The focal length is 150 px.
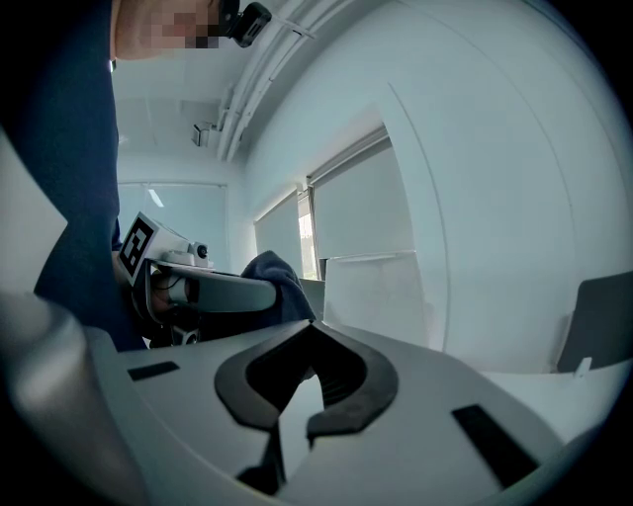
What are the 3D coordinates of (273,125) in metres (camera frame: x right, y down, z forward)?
(-0.473, -1.372, 1.322)

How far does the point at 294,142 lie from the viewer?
1005 mm

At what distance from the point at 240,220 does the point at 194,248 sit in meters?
2.233

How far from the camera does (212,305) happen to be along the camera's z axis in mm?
112

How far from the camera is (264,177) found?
1482mm

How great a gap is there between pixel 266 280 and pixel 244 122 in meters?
2.126

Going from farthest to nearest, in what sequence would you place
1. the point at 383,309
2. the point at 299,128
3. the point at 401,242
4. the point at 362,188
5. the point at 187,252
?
1. the point at 299,128
2. the point at 362,188
3. the point at 401,242
4. the point at 187,252
5. the point at 383,309

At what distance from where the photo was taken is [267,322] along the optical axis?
0.136 meters

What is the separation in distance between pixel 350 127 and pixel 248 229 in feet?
6.491

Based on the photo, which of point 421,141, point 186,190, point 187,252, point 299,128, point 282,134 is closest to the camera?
point 187,252

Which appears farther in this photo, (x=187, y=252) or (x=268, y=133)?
(x=268, y=133)

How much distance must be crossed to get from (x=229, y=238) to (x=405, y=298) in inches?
92.00

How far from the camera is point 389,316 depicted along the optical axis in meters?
0.129

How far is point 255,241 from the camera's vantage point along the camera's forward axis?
7.210ft

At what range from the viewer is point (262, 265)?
14.4 cm

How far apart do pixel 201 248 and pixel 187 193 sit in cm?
246.2

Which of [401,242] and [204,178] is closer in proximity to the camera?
[401,242]

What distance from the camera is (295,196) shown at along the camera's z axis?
1.264 metres

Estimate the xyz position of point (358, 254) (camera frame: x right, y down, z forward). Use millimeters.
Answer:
(249, 27, 869)

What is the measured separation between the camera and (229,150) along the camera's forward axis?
5.847 ft

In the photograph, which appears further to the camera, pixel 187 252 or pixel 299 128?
pixel 299 128

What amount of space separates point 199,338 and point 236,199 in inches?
95.04

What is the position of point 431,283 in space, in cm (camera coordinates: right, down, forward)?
(36.6, 10.6, 40.1)
